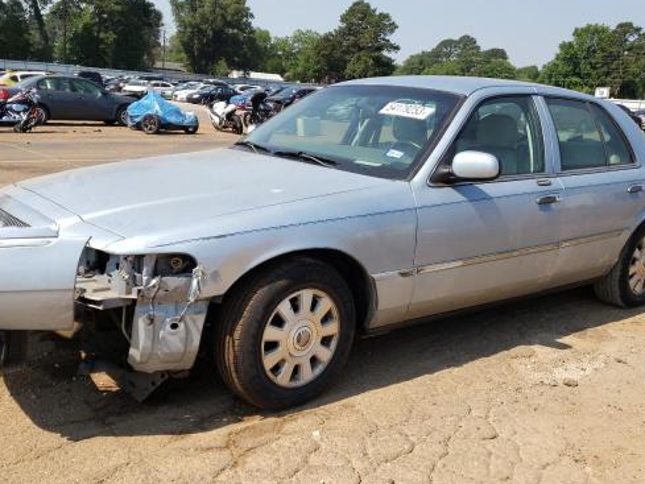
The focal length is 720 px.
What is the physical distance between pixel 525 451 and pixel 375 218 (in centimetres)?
132

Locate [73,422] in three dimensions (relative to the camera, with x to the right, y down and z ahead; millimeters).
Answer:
(-1164, 844, 3297)

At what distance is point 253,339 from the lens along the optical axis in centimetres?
326

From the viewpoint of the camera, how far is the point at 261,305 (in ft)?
10.6

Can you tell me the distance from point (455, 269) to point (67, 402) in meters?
2.17

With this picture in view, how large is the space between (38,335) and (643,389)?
3.33 meters

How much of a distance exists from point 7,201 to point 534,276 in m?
3.13

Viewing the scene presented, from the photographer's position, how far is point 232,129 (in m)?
24.1

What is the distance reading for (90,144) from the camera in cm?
1597

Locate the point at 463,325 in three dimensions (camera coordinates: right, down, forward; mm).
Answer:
(981, 578, 4986)

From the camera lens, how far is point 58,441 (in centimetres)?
312

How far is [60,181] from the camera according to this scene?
12.6ft

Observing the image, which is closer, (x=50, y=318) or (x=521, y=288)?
(x=50, y=318)

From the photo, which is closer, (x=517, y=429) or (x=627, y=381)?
(x=517, y=429)

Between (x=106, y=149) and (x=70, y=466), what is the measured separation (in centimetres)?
1298

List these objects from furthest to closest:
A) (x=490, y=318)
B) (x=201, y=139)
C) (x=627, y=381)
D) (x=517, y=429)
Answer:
(x=201, y=139)
(x=490, y=318)
(x=627, y=381)
(x=517, y=429)

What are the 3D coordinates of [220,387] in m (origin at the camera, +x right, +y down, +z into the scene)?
(-0.54, 0.77, 3.78)

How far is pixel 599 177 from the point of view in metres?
4.92

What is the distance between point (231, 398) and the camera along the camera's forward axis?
3638mm

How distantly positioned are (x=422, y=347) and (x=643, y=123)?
1670 inches

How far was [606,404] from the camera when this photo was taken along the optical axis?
392cm

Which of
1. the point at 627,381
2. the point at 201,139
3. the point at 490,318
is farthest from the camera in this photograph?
the point at 201,139

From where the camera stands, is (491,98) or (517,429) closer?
(517,429)
